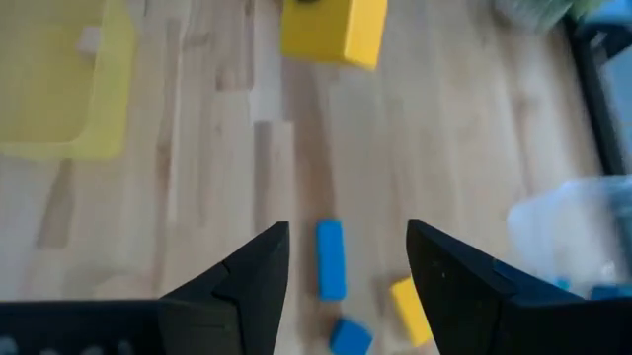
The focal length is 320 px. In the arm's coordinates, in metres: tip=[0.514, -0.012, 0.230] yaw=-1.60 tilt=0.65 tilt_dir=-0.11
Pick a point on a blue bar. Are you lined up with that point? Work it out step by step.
Blue bar: at (331, 258)
Going straight down, the gripper lands at: (319, 259)
Gap right in the image ≈ 0.012 m
Gap up in the image ≈ 0.000 m
Image right, in the arm's axes = (cos(yaw), sin(yaw)) = (cos(-1.60), sin(-1.60)) = (-0.029, -1.000)
Image up, in the arm's axes = (-sin(yaw), cos(yaw)) = (1.000, -0.029)
Move = gap right × image right + gap up × image up = 0.012 × (-0.029, -1.000) + 0.000 × (1.000, -0.029) = (0.000, -0.012) m
Goal = tip + move = (0.514, -0.012) + (0.000, -0.012) = (0.514, -0.024) m
Length of the move = √(0.000² + (-0.012)²) = 0.012 m
Lined up (within 0.02 m)? 0.012 < 0.02, so yes
